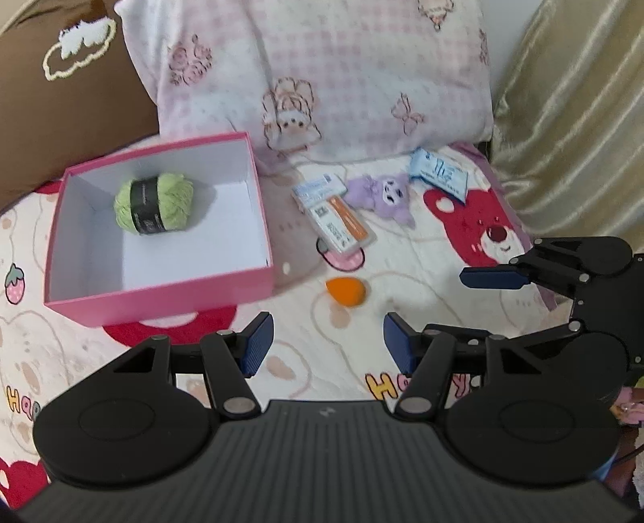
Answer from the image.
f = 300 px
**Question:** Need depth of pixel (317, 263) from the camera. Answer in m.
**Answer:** Around 0.432 m

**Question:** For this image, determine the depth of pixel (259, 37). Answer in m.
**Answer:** Around 0.354 m

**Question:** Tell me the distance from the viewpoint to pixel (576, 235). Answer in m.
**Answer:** Around 0.593 m

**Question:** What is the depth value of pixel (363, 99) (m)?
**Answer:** Around 0.451 m

